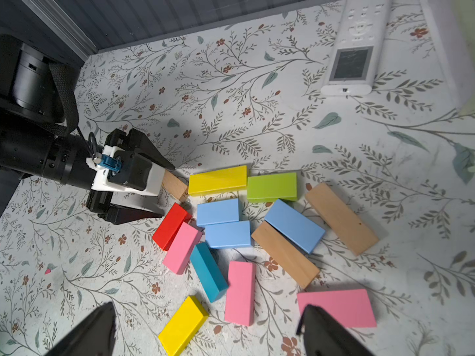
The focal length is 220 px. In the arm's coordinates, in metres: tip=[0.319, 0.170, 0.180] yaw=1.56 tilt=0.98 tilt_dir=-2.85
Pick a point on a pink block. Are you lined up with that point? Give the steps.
Pink block: pixel (241, 275)
Where the gripper would land, going straight down: (278, 312)
Offset right in the image ~ -0.034 m
Offset up in the image ~ 0.034 m
Image right, in the arm's axes = (cos(yaw), sin(yaw)) = (cos(1.56), sin(1.56)) = (0.011, 1.000)
Image up, in the arm's axes = (-sin(yaw), cos(yaw)) = (-1.000, 0.011)
Move = offset right * image right + offset up * image up = -0.034 * (0.011, 1.000) + 0.034 * (-1.000, 0.011) = (-0.034, -0.034) m
Target = tip + move = (0.319, 0.170) + (-0.034, -0.034) = (0.285, 0.136) m
Distance to move = sqrt((-0.034)**2 + (-0.034)**2) = 0.048 m
Lined up (within 0.02 m)? 0.048 >= 0.02, so no
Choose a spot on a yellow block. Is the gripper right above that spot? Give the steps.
Yellow block: pixel (189, 318)
Where the gripper would land, going straight down: (278, 312)
Offset right in the image ~ -0.101 m
Offset up in the image ~ -0.007 m
Image right, in the arm's axes = (cos(yaw), sin(yaw)) = (cos(1.56), sin(1.56)) = (0.011, 1.000)
Image up, in the arm's axes = (-sin(yaw), cos(yaw)) = (-1.000, 0.011)
Move = offset right * image right + offset up * image up = -0.101 * (0.011, 1.000) + (-0.007) * (-1.000, 0.011) = (0.006, -0.101) m
Target = tip + move = (0.319, 0.170) + (0.006, -0.101) = (0.325, 0.069) m
Distance to move = sqrt(0.006**2 + (-0.101)**2) = 0.101 m
Lined up (within 0.02 m)? 0.101 >= 0.02, so no
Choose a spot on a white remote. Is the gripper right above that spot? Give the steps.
White remote: pixel (350, 75)
Where the gripper would land, going straight down: (278, 312)
Offset right in the image ~ 0.123 m
Offset up in the image ~ 0.246 m
Image right, in the arm's axes = (cos(yaw), sin(yaw)) = (cos(1.56), sin(1.56)) = (0.011, 1.000)
Image up, in the arm's axes = (-sin(yaw), cos(yaw)) = (-1.000, 0.011)
Move = offset right * image right + offset up * image up = 0.123 * (0.011, 1.000) + 0.246 * (-1.000, 0.011) = (-0.245, 0.126) m
Target = tip + move = (0.319, 0.170) + (-0.245, 0.126) = (0.074, 0.296) m
Distance to move = sqrt((-0.245)**2 + 0.126**2) = 0.276 m
Lined up (within 0.02 m)? 0.276 >= 0.02, so no
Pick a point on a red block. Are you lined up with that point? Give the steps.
Red block: pixel (178, 216)
Where the gripper would land, going straight down: (278, 312)
Offset right in the image ~ -0.124 m
Offset up in the image ~ 0.115 m
Image right, in the arm's axes = (cos(yaw), sin(yaw)) = (cos(1.56), sin(1.56)) = (0.011, 1.000)
Image up, in the arm's axes = (-sin(yaw), cos(yaw)) = (-1.000, 0.011)
Move = offset right * image right + offset up * image up = -0.124 * (0.011, 1.000) + 0.115 * (-1.000, 0.011) = (-0.116, -0.123) m
Target = tip + move = (0.319, 0.170) + (-0.116, -0.123) = (0.203, 0.047) m
Distance to move = sqrt((-0.116)**2 + (-0.123)**2) = 0.169 m
Lined up (within 0.02 m)? 0.169 >= 0.02, so no
